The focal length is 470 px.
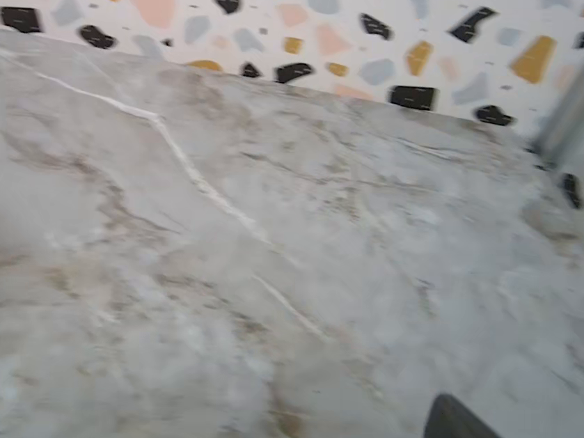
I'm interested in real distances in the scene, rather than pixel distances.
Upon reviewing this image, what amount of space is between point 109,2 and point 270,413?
0.45 meters

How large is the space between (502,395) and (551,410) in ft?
0.10

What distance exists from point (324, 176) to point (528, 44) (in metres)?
0.28

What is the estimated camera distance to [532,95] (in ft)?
1.92

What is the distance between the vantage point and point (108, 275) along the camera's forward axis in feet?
1.04

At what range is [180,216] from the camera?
1.220 ft

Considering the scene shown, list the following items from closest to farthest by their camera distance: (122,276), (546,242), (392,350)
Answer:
(122,276), (392,350), (546,242)

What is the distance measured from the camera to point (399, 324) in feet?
1.18

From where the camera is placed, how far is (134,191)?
1.237 feet

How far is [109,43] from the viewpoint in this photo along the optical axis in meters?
0.54

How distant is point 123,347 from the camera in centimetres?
29.0

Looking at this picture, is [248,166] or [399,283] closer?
[399,283]

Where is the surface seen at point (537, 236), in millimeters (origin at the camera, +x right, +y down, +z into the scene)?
(208, 10, 469)

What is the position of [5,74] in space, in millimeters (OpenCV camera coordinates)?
(-303, -141, 435)

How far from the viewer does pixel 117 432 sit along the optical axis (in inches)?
10.21

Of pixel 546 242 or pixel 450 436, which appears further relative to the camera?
pixel 546 242

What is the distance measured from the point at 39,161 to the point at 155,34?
0.24 m

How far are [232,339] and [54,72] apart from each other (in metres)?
0.34

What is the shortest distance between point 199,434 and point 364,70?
1.390 feet

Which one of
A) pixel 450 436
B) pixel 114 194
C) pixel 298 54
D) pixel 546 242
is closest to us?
pixel 450 436

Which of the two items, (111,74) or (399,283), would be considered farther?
(111,74)

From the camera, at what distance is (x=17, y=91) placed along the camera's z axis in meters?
0.42

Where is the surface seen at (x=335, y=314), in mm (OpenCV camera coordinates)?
(26, 60, 351)
